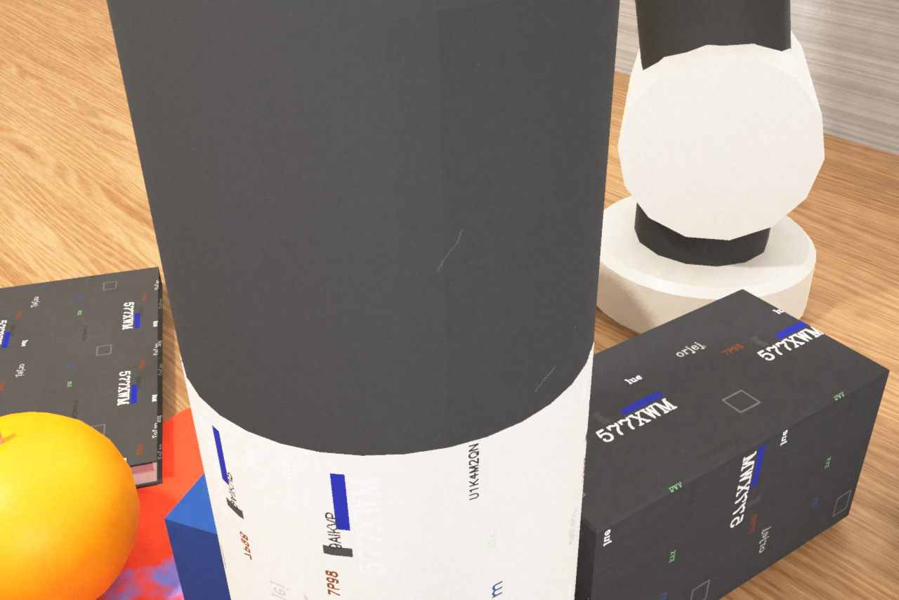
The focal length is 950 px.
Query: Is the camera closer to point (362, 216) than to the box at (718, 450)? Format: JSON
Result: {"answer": true}
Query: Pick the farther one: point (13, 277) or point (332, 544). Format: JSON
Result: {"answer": "point (13, 277)"}
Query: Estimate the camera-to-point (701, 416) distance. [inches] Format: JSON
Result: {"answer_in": 12.0}
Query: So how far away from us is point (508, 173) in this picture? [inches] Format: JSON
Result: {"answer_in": 5.7}
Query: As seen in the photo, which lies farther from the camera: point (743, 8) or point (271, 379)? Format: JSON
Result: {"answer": "point (743, 8)"}
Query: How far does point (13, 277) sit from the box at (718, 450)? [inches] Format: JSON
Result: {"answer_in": 16.2}
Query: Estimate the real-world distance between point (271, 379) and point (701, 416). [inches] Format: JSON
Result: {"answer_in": 7.2}
